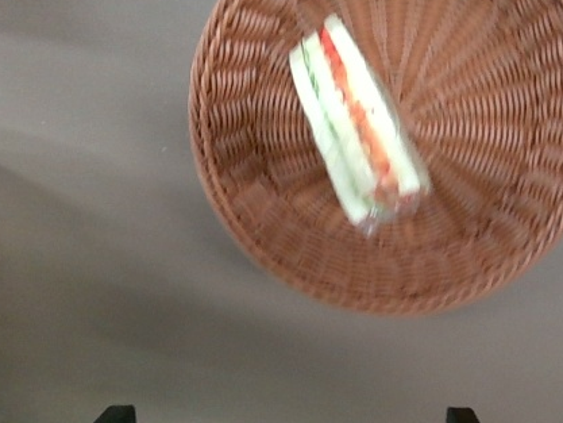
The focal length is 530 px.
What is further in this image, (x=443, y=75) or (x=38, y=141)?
(x=38, y=141)

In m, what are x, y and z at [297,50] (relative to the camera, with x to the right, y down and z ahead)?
(0.012, -0.113, 0.380)

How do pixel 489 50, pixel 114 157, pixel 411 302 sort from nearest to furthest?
1. pixel 489 50
2. pixel 411 302
3. pixel 114 157

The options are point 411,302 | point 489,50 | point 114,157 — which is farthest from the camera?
point 114,157

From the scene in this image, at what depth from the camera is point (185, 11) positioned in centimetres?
42.2

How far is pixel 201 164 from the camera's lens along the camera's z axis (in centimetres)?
39.9

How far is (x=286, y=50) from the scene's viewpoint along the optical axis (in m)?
0.407

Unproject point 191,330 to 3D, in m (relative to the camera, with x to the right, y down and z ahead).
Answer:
(-0.086, 0.115, 0.509)

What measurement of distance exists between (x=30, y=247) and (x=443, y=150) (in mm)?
383

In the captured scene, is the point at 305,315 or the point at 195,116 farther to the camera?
the point at 305,315

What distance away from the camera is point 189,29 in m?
0.425

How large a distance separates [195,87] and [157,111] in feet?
0.267

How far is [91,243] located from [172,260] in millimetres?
76

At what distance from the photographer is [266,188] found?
43.4cm

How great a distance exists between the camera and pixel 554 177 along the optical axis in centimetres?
36.8

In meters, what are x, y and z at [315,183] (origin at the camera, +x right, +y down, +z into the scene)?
(0.028, -0.023, 0.430)

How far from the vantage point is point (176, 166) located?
0.461 metres

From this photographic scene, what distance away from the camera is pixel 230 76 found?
1.288 ft

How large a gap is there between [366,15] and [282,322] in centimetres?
27.5

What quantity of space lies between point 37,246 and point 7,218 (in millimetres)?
35

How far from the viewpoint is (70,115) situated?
0.463 m

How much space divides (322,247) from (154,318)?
188mm

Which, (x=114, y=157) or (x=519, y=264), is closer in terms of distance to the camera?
(x=519, y=264)
